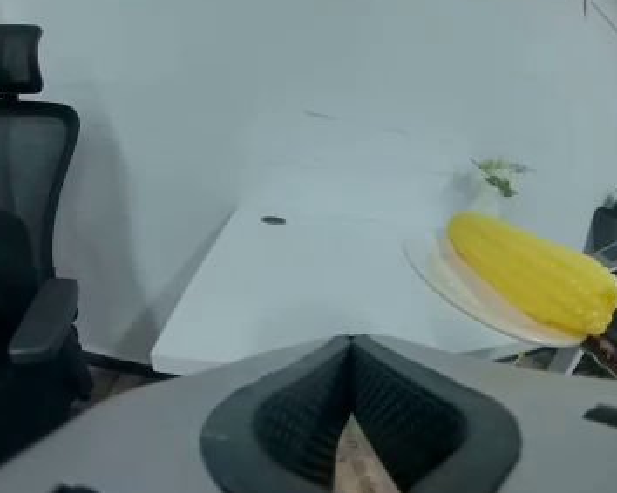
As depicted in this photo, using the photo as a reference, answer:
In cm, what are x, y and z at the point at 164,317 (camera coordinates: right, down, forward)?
(-53.7, 27.4, 94.7)

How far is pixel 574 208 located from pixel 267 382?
173.1 cm

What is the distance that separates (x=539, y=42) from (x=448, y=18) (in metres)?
0.515

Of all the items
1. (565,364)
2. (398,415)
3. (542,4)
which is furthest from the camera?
(542,4)

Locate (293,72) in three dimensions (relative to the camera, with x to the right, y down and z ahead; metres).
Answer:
(-0.058, -0.521, 0.695)

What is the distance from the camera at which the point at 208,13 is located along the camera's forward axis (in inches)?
23.73

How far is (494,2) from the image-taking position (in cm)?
61.3

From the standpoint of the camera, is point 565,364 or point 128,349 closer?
point 565,364

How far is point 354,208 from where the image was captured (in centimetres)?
86.7

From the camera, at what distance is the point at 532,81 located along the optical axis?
74.2 cm

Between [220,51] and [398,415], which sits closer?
[398,415]

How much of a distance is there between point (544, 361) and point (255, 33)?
235.2 centimetres

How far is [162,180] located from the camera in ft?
2.546

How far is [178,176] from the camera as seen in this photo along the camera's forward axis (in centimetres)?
77.7

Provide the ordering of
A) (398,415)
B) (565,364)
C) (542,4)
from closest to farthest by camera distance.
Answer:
(398,415), (565,364), (542,4)

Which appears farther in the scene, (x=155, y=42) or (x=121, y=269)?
(x=121, y=269)

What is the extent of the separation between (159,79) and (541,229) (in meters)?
1.710

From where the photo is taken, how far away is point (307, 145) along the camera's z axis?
2.558 ft

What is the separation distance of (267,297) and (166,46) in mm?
807

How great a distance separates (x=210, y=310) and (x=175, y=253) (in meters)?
0.629

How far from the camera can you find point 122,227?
2.677ft

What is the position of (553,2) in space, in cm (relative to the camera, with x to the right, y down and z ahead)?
(112.3, -112.4, 59.0)

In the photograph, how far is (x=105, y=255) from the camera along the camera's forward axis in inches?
33.22
